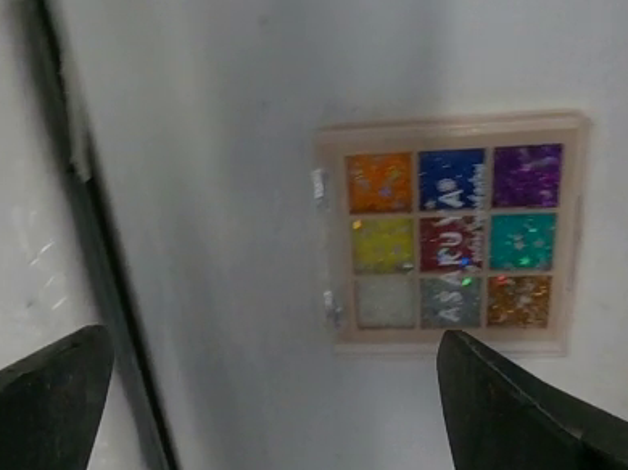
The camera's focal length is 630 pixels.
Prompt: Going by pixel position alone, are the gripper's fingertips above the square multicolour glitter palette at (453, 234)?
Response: No.

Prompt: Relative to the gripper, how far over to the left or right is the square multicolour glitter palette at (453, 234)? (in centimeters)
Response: 5.0 cm right, approximately.

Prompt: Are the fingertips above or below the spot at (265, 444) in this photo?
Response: The fingertips appear above the spot at (265, 444) in the photo.

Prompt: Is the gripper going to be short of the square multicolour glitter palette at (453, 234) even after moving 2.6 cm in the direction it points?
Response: yes

